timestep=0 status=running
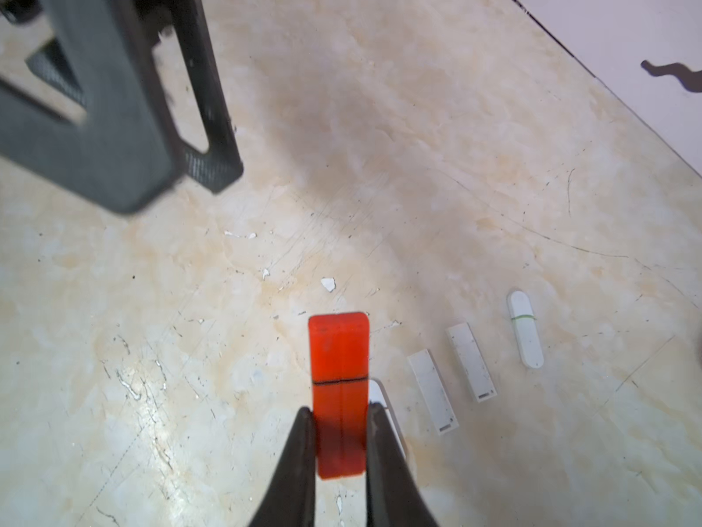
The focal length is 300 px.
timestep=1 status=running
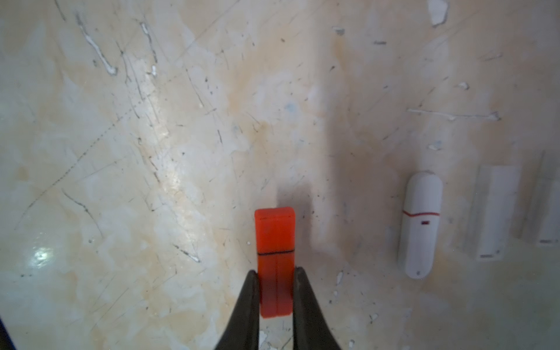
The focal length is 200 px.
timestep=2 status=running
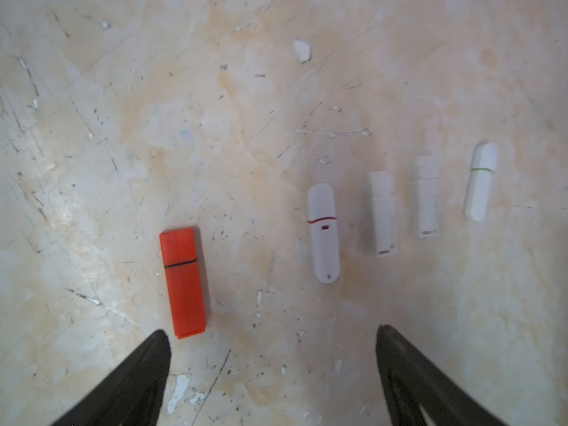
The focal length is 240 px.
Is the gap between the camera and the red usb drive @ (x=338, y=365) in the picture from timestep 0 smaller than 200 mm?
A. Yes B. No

A

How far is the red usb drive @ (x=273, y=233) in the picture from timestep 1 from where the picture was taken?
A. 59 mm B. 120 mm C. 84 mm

C

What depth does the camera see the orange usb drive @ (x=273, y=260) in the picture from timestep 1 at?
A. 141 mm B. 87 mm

B

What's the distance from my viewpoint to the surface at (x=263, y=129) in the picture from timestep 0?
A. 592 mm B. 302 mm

B

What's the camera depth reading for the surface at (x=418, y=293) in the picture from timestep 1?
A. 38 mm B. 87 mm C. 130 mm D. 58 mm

C

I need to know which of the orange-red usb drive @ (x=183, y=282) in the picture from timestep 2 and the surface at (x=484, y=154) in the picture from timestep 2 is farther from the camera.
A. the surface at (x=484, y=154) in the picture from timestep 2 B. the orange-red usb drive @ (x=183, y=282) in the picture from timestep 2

A

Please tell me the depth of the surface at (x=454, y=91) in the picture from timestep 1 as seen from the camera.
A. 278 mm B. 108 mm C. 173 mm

B

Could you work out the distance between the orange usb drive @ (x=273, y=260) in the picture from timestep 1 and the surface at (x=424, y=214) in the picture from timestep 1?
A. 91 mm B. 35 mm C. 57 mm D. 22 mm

A

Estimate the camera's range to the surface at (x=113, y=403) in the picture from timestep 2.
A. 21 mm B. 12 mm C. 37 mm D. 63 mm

D

